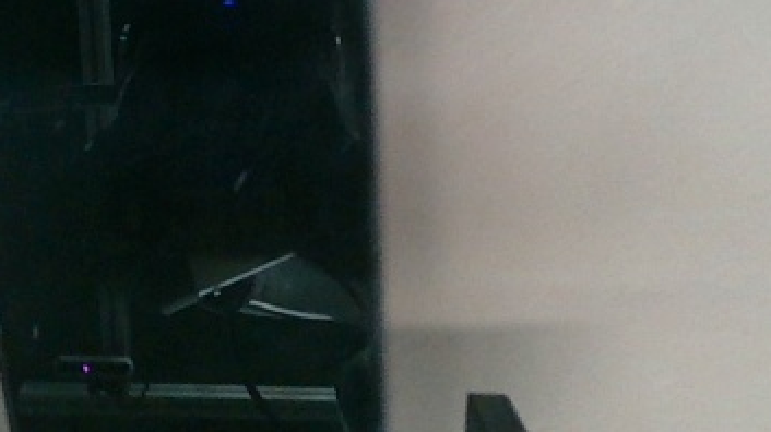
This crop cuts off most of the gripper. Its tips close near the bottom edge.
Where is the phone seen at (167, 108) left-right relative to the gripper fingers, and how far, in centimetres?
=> 0.8 cm left.
